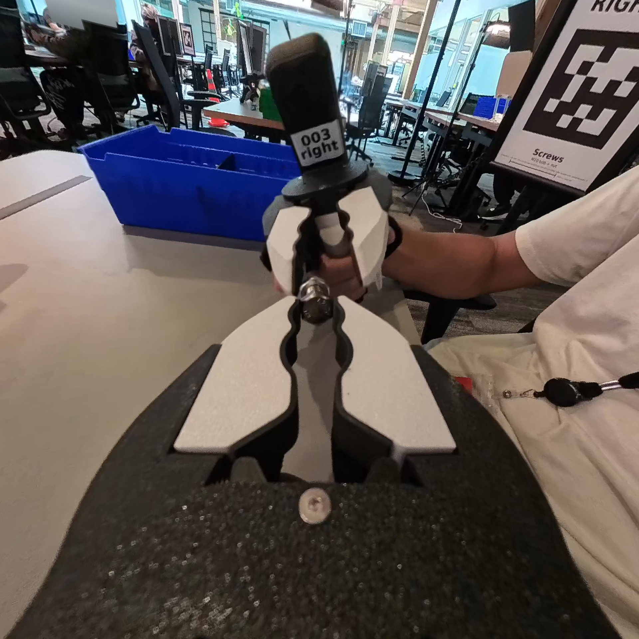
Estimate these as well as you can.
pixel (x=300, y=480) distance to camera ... 191 millimeters.
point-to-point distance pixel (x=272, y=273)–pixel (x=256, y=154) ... 298 millimeters.
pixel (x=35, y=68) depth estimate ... 2737 millimeters.
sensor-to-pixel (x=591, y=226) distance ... 323 millimeters.
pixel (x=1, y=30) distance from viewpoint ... 1754 millimeters.
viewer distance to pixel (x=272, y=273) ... 371 millimeters.
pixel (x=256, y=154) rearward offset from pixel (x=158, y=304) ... 216 millimeters.
